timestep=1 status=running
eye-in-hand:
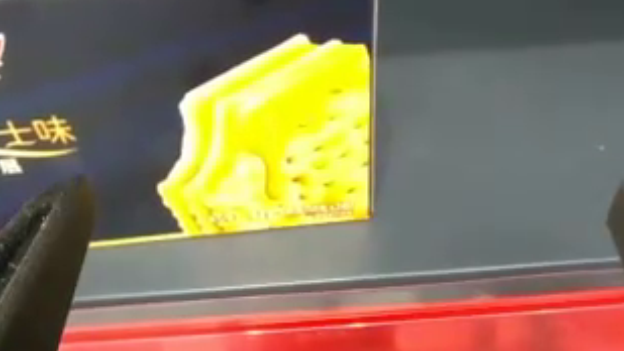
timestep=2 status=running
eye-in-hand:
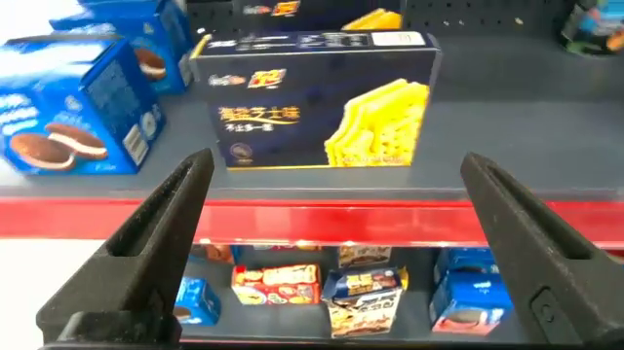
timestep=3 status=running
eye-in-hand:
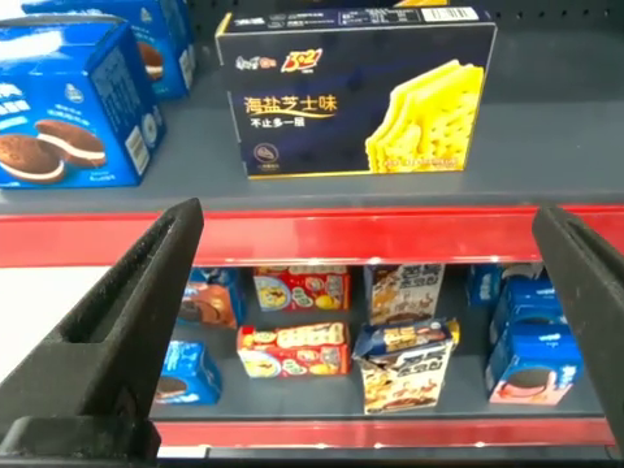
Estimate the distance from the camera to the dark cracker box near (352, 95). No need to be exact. 26 centimeters.
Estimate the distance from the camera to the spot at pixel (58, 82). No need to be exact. 26 centimeters.
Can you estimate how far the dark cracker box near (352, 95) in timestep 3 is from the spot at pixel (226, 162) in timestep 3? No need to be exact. 11 centimeters.
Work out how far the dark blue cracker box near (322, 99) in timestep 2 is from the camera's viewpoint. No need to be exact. 22 centimeters.
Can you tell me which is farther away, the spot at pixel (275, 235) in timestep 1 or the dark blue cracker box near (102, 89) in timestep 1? The spot at pixel (275, 235) in timestep 1.
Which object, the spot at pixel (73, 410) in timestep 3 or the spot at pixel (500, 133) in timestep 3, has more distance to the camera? The spot at pixel (500, 133) in timestep 3.
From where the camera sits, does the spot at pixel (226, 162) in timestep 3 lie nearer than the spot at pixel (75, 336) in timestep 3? No.
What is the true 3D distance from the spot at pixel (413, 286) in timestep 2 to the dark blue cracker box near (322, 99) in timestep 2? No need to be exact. 49 centimeters.
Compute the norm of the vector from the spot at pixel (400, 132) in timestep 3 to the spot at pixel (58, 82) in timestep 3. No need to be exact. 21 centimeters.
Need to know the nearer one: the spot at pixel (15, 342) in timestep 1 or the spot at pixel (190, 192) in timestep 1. The spot at pixel (15, 342) in timestep 1.
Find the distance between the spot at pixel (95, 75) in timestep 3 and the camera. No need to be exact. 26 centimeters.
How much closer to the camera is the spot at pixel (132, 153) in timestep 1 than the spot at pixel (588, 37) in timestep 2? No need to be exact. 16 centimeters.
